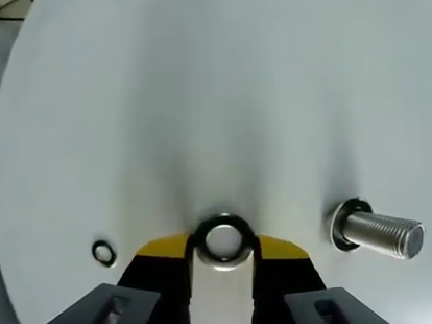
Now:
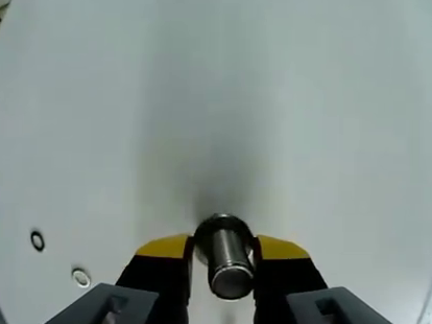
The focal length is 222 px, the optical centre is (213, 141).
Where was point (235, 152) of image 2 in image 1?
[346, 139]
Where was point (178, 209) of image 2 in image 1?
[298, 199]
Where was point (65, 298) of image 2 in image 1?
hidden
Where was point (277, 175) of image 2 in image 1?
[376, 161]
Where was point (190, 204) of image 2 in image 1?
[309, 192]
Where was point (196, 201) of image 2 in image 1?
[315, 189]
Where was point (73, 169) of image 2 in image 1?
[161, 157]
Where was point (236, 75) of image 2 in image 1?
[338, 67]
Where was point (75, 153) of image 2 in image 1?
[165, 136]
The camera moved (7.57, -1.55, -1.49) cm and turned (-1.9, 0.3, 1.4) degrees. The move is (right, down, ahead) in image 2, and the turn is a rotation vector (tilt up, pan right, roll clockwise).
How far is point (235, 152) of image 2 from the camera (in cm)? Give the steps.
In image 1: (346, 139)
Lens distortion: too large to triangulate
Depth ≈ 14.8 cm
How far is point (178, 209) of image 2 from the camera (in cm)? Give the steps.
In image 1: (298, 199)
Lens distortion: too large to triangulate
Depth ≈ 14.3 cm
